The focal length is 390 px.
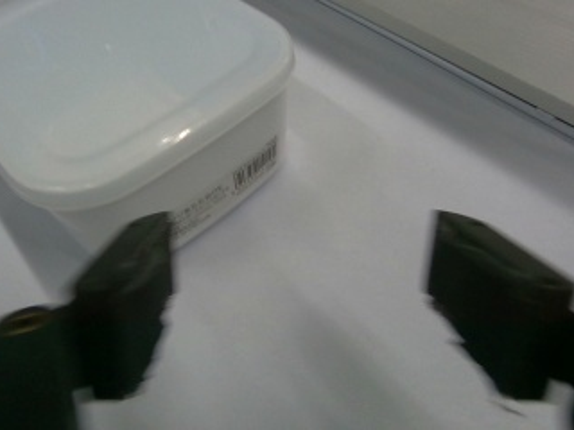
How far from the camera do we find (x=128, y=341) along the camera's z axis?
0.211 ft

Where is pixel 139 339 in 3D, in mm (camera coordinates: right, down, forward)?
(-27, 22, 69)

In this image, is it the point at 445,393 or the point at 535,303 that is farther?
the point at 445,393

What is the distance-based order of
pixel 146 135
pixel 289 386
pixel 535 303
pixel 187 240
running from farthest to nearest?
pixel 187 240 → pixel 289 386 → pixel 146 135 → pixel 535 303

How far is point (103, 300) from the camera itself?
0.062 meters

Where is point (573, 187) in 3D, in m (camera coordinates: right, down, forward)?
(0.137, -0.013, 0.193)

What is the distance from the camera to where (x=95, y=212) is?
0.412 feet

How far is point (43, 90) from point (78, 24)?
1.57 inches

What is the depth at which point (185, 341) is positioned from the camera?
0.504 feet

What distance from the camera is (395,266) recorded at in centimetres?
17.1

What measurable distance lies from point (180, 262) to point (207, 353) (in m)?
0.042

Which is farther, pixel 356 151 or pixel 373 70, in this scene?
pixel 373 70

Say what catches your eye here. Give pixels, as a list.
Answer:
- container [112,108]

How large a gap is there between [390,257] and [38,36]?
174 mm

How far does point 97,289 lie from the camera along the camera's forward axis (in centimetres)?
6.3

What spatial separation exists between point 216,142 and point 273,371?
0.089m

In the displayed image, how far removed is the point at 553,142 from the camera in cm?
20.8

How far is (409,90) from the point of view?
230 mm
